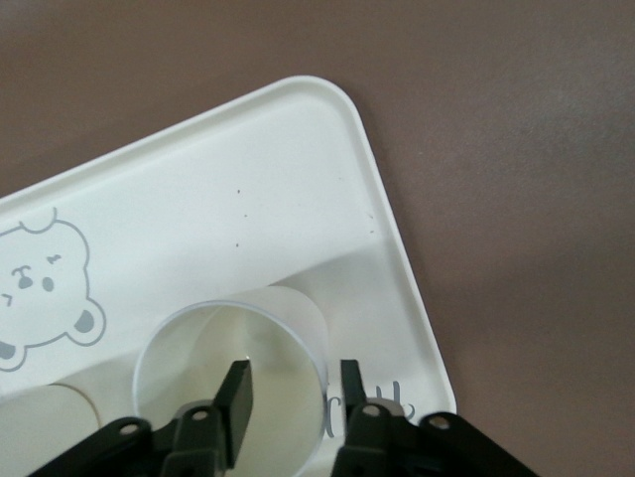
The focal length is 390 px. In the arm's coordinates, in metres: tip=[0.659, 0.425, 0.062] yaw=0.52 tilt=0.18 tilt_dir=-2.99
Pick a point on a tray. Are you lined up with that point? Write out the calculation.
Tray: pixel (259, 193)
Going straight down, the gripper lands at: (318, 336)
Gap right in the picture: about -0.032 m
Gap up in the picture: about 0.084 m
Picture right, in the arm's axes = (cos(yaw), sin(yaw)) = (cos(0.52), sin(0.52)) = (0.868, 0.497)
Picture up, in the arm's axes = (-sin(yaw), cos(yaw)) = (-0.497, 0.868)
Move = gap right * picture right + gap up * picture up = -0.032 * (0.868, 0.497) + 0.084 * (-0.497, 0.868) = (-0.070, 0.057) m
Goal = tip + move = (0.659, 0.425) + (-0.070, 0.057) = (0.589, 0.482) m
Length of the move = sqrt((-0.070)^2 + 0.057^2) = 0.090 m
Lined up (within 0.02 m)? 0.090 >= 0.02, so no
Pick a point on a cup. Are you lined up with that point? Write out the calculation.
Cup: pixel (281, 431)
Going straight down, the gripper lands at: (318, 336)
Gap right in the picture: about -0.007 m
Gap up in the picture: about -0.027 m
Picture right, in the arm's axes = (cos(yaw), sin(yaw)) = (cos(0.52), sin(0.52)) = (0.868, 0.497)
Picture up, in the arm's axes = (-sin(yaw), cos(yaw)) = (-0.497, 0.868)
Move = gap right * picture right + gap up * picture up = -0.007 * (0.868, 0.497) + (-0.027) * (-0.497, 0.868) = (0.007, -0.027) m
Goal = tip + move = (0.659, 0.425) + (0.007, -0.027) = (0.666, 0.398) m
Length of the move = sqrt(0.007^2 + (-0.027)^2) = 0.028 m
Lined up (within 0.02 m)? 0.028 >= 0.02, so no
